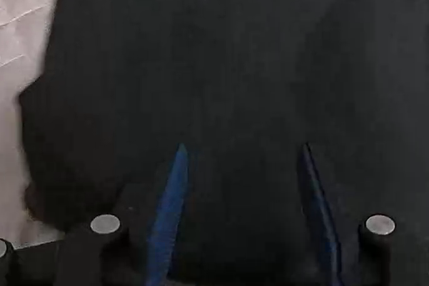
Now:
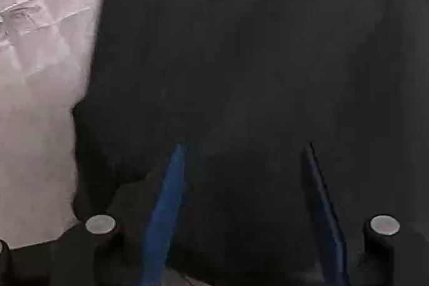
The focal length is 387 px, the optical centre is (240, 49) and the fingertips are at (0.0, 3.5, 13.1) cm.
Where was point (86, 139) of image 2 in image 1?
[38, 138]
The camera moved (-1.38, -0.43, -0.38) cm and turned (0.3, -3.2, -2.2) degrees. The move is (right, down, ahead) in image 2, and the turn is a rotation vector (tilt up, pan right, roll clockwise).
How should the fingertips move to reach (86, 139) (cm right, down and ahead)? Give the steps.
Same point in image 1: (38, 138)
Lens distortion: too large to triangulate
Depth by eye ≈ 14.4 cm
Right of the camera ≈ -6.2 cm
Down from the camera ≈ 3.6 cm
Offset = (right, down, depth) - fingertips = (-6.2, 3.6, 14.4) - (0.0, 3.5, 13.1) = (-6.2, 0.1, 1.3) cm
Would the fingertips close on that exact spot? no
